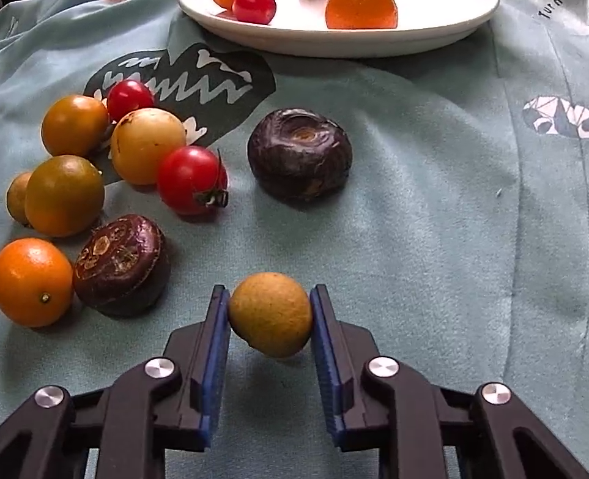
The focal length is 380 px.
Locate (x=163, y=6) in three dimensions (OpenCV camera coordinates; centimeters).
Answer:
(-12.2, -21.7, 28.7)

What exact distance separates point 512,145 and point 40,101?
1.025 feet

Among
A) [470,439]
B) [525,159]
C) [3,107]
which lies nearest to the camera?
[470,439]

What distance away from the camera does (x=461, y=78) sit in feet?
0.627

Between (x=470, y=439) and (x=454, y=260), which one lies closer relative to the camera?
(x=470, y=439)

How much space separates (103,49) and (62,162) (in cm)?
17.3

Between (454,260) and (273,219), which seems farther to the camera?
(273,219)

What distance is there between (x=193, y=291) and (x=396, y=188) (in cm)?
9.1

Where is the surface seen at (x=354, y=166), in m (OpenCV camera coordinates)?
(0.027, -0.033, 0.165)

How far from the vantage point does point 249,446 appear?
11.0 cm

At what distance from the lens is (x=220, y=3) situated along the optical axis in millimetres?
237

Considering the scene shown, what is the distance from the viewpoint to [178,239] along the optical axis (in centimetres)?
15.7

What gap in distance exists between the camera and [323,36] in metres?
0.174

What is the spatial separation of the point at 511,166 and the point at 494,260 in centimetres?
5.0

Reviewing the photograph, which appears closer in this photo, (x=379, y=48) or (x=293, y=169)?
(x=293, y=169)

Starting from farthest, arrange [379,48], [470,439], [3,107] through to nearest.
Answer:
[3,107] > [379,48] > [470,439]

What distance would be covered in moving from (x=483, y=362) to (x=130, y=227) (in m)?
0.137

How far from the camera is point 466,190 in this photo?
0.494 feet

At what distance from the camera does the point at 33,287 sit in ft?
0.381

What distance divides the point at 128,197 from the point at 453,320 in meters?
0.155

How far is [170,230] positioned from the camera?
0.160 metres

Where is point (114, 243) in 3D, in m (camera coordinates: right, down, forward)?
(-0.068, 0.003, 0.132)

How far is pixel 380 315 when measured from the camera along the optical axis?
0.414ft
